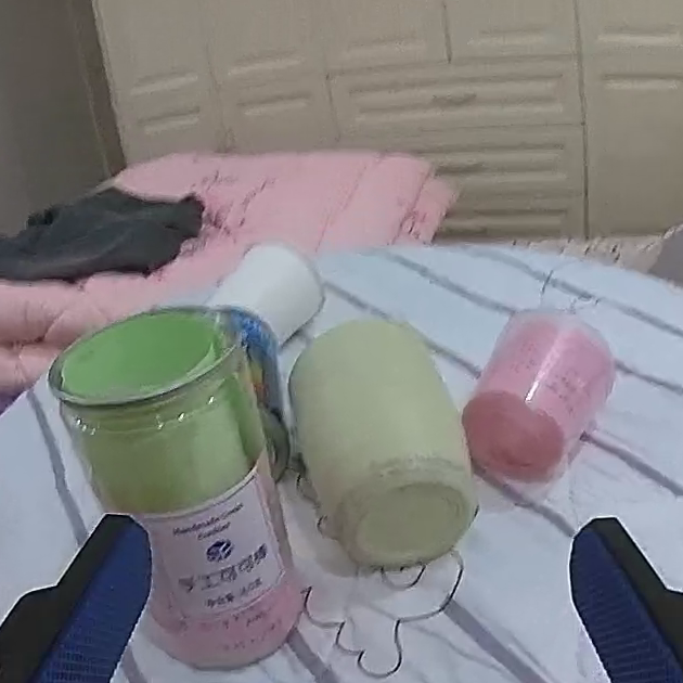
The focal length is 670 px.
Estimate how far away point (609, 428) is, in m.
0.339
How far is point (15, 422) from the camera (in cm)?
43.4
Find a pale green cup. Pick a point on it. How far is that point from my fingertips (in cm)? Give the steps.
Where the fingertips would meet: at (362, 538), depth ≈ 12.9 cm
Pale green cup: at (381, 440), depth ≈ 26.7 cm
Forward = object depth − fingertip depth = 26.7 − 12.9 = 13.8 cm
Right of the fingertips ≈ 0.8 cm
Down from the fingertips ≈ -0.2 cm
Total distance = √(forward² + right² + down²) = √(13.8² + 0.8² + (-0.2)²) = 13.8 cm
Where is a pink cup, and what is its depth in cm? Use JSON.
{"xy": [537, 408], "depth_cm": 29.4}
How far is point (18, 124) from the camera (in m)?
2.913
